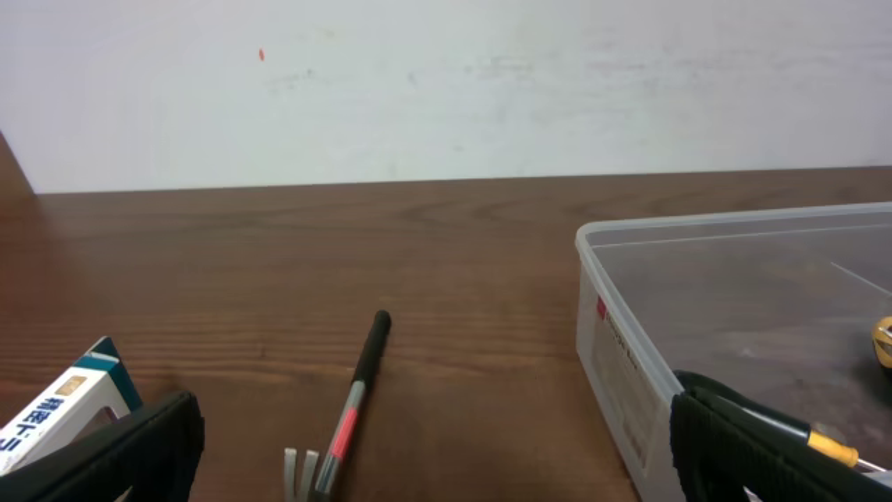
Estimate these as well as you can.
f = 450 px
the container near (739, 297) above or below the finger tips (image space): above
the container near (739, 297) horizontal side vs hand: right
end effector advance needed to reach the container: 22 cm
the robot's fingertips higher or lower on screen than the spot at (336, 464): higher
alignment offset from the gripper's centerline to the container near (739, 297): right 22 cm / down 11 cm
